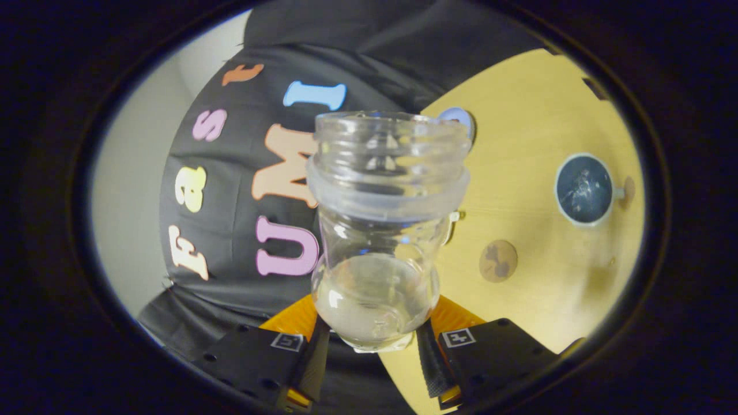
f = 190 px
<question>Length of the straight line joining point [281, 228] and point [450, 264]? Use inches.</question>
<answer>approx. 25.7 in</answer>
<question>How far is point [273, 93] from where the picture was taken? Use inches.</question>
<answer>approx. 24.3 in</answer>
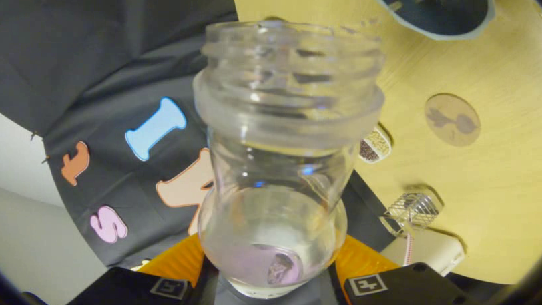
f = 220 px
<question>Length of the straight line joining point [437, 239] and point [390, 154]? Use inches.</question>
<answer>approx. 10.1 in</answer>
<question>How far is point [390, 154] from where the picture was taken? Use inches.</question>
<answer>approx. 16.3 in</answer>
